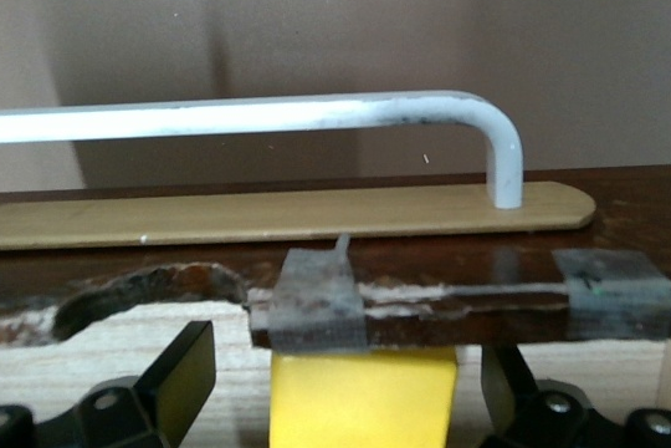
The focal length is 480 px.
Input: Lateral shift needed to align the end effector with the yellow block @ 379,403 (millimetres)? No need to be exact. Format: JSON Count right as positive.
Output: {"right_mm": 9}
Input: What's the planar correction from the current tool axis to the handle @ 329,111 (millimetres)? No need to be exact. Format: JSON Count right and down as positive.
Output: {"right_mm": -3, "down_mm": -77}
Input: Range to the yellow block @ 379,403 (millimetres)? No need to be exact. Format: JSON
Output: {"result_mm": 127}
